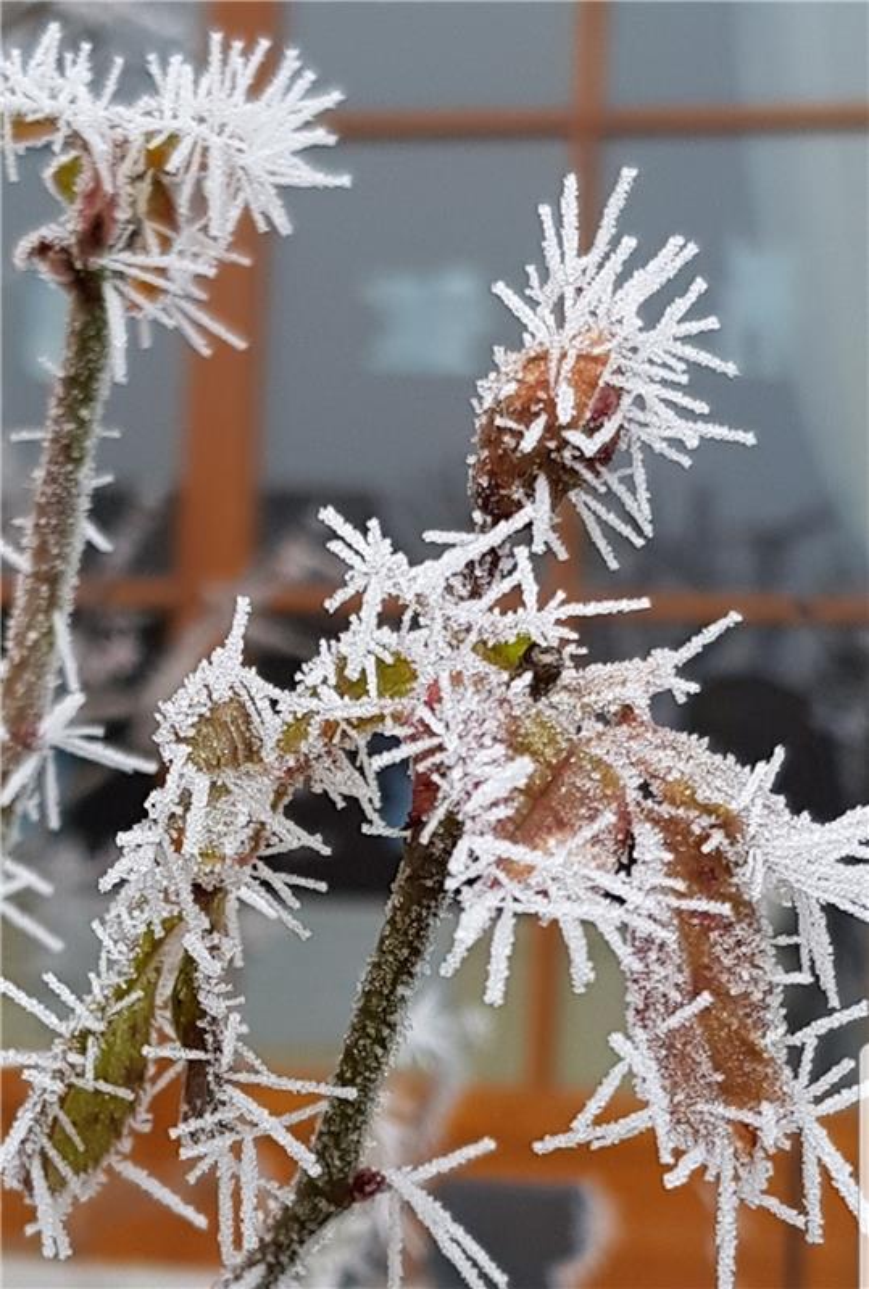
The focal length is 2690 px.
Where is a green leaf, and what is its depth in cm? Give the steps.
Pixel: (112, 1067)
Opposite edges: (60, 1189), (173, 919)
Apparent size = √((173 − 60)² + (1189 − 919)²) = 293 px
True size ≈ 2.5 cm
Distance from the camera = focal length × true size ÷ apparent size = 2690 × 2.5 ÷ 293 = 23.0 cm
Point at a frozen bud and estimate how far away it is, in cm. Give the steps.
Pixel: (540, 427)
Opposite edges: (482, 513), (598, 342)
Apparent size = √((598 − 482)² + (513 − 342)²) = 207 px
True size ≈ 1.6 cm
Distance from the camera = focal length × true size ÷ apparent size = 2690 × 1.6 ÷ 207 = 20.8 cm
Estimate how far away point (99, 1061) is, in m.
0.228
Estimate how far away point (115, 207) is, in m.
0.242
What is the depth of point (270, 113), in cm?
24.4
